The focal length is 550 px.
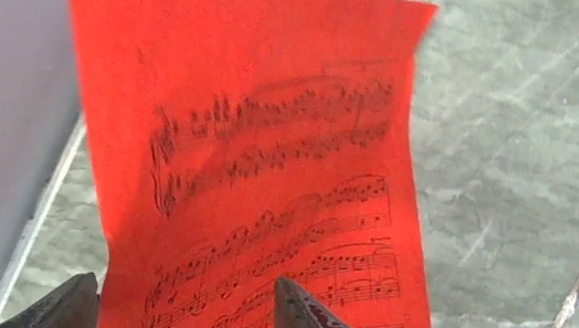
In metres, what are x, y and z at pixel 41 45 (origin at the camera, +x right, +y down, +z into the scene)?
(-0.141, -0.068, 0.306)

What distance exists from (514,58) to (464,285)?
4.73 inches

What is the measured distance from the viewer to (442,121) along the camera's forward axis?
310 millimetres

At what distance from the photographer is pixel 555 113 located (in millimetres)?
306

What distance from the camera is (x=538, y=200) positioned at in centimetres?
30.1

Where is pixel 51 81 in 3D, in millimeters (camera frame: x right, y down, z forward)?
(-146, -51, 329)

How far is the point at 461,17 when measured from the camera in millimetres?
317

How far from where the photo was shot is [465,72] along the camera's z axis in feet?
1.027

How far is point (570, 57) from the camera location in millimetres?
310

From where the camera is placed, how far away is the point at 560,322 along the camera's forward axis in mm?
292

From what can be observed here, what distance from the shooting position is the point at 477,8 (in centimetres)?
31.7

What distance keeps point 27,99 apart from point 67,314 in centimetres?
24.2

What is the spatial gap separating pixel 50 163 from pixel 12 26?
0.103 meters

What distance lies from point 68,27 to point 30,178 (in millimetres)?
99

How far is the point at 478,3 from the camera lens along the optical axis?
0.317 m

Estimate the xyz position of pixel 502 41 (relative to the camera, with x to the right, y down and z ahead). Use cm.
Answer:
(10.9, -6.2, 31.4)
